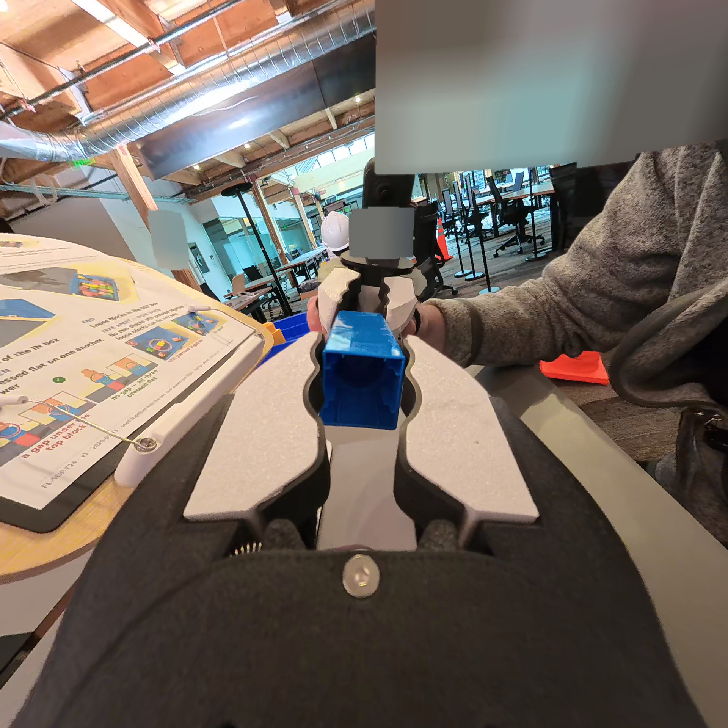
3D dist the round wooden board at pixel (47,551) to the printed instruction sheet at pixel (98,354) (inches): 6.1
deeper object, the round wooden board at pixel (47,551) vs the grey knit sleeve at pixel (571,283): grey knit sleeve
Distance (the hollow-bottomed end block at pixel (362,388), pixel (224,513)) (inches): 2.7
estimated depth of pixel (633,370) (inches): 12.4
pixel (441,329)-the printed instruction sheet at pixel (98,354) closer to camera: printed instruction sheet at pixel (98,354)
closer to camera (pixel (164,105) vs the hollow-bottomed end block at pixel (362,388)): hollow-bottomed end block at pixel (362,388)
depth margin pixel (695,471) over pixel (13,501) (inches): 6.2
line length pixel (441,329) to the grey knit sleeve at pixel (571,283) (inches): 6.8
